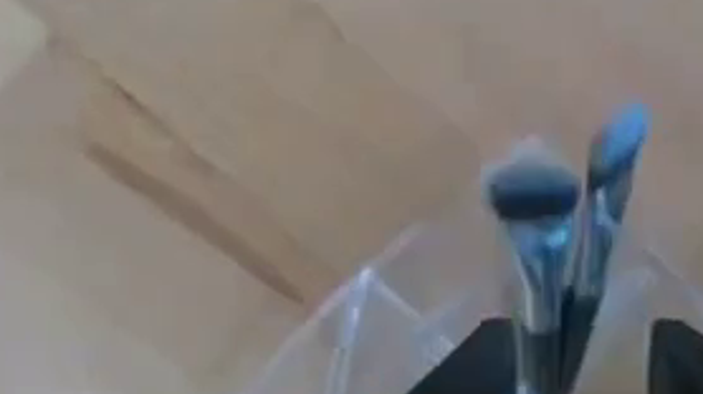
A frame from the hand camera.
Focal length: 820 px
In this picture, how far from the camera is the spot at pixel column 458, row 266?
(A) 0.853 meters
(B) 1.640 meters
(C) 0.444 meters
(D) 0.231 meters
D
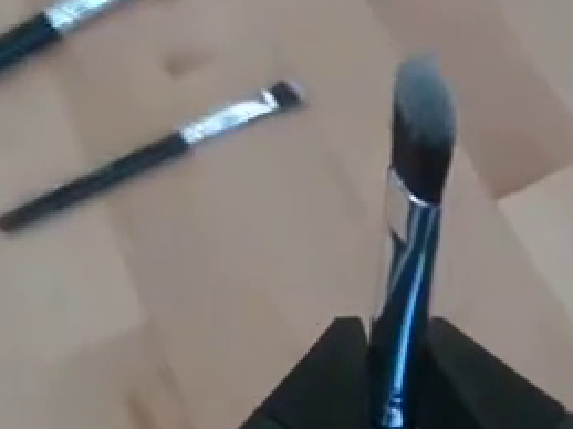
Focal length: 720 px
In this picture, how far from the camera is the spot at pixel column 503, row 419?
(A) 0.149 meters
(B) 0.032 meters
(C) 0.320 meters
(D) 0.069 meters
D
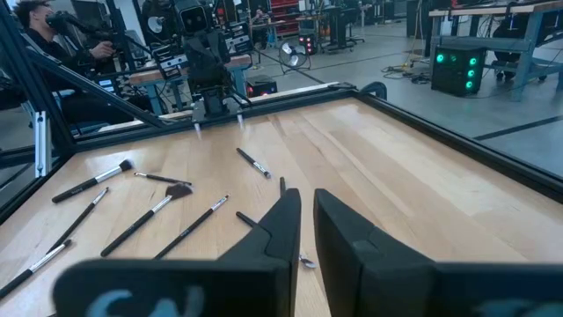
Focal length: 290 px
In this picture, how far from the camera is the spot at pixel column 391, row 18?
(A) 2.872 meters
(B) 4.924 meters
B
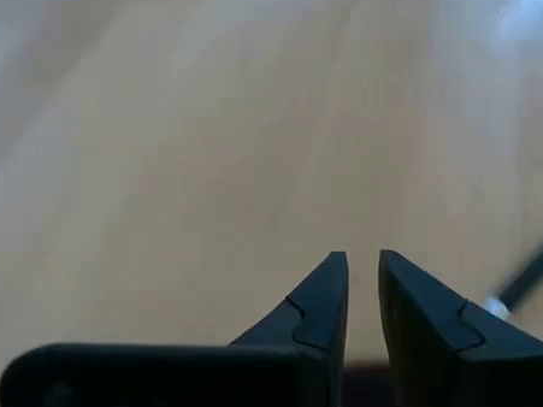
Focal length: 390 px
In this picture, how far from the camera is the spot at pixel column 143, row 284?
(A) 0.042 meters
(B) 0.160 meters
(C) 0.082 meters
B
